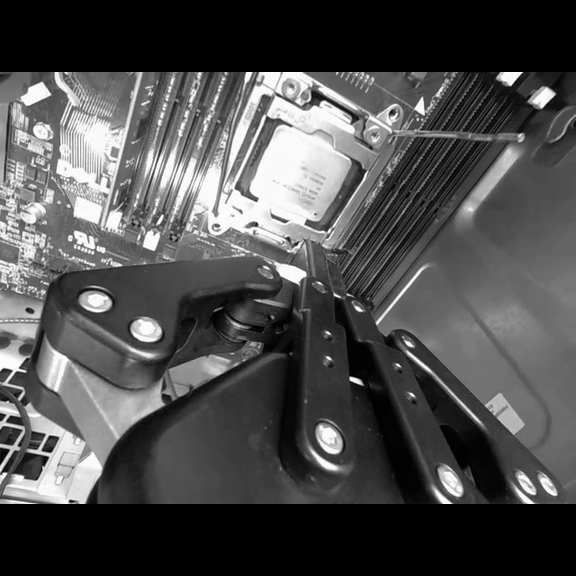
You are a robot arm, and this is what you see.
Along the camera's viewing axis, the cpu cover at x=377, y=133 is 17.5 cm out.
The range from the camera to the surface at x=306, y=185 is 18.3 cm.
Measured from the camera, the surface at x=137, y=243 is 20.6 cm away.
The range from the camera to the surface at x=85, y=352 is 6.7 cm.
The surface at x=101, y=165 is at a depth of 18.0 cm.
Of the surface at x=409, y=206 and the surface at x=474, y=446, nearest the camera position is the surface at x=474, y=446.
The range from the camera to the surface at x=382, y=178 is 19.1 cm.
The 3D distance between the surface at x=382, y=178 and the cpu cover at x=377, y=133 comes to 2.5 cm.
